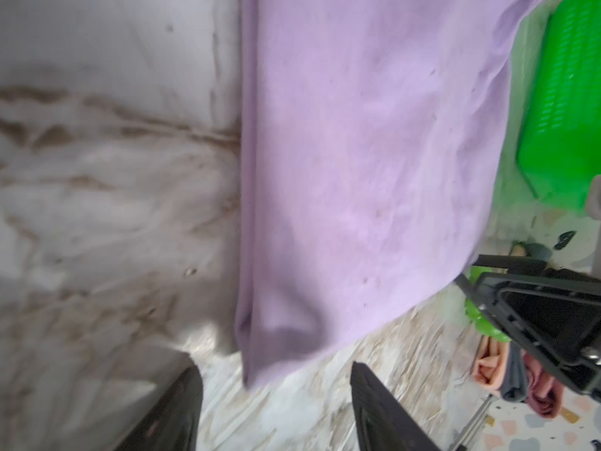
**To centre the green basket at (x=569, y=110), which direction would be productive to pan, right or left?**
right

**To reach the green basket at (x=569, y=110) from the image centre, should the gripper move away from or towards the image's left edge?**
away from

